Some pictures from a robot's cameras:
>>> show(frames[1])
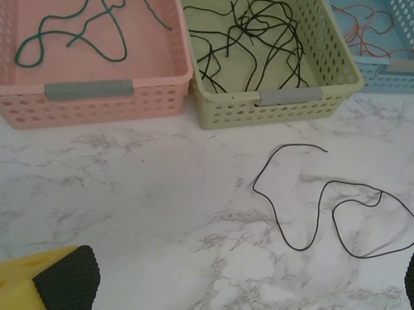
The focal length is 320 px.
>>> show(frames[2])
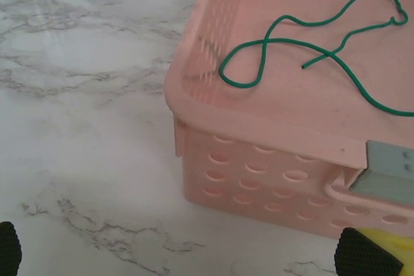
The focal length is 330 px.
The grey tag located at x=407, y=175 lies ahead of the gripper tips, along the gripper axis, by 0.7 centimetres.
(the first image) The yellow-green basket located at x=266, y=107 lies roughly 31.3 centimetres from the fingertips.
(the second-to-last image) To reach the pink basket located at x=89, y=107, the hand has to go left.
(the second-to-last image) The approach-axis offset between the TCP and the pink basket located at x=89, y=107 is 25.9 centimetres.
